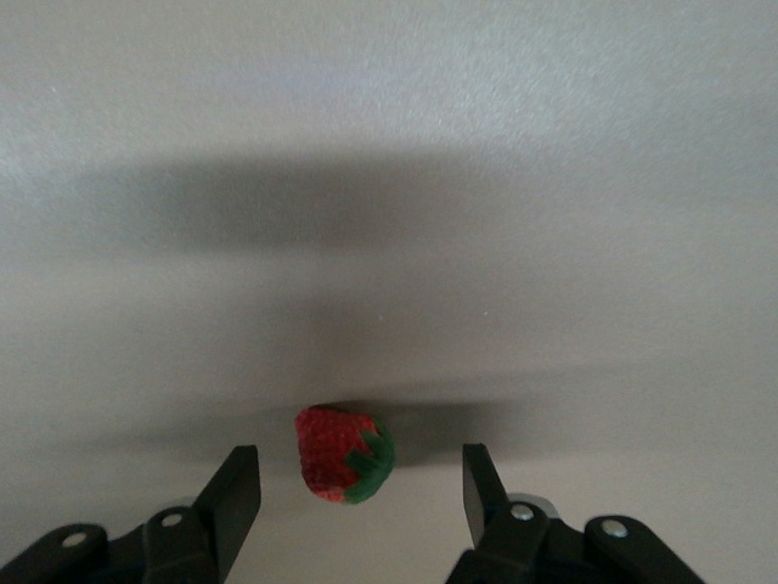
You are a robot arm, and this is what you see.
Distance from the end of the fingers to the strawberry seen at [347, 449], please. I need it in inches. about 0.3 in
